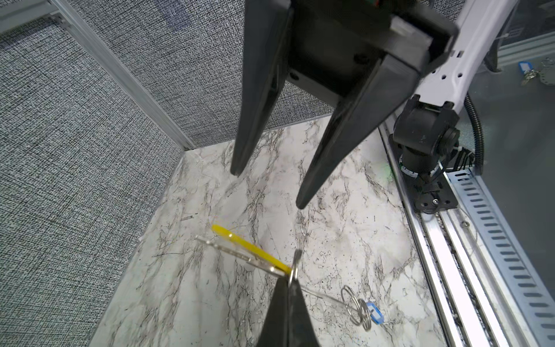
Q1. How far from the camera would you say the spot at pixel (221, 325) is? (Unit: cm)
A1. 36.9 cm

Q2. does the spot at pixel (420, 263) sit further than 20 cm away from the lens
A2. yes

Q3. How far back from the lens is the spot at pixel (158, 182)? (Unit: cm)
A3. 69.8 cm

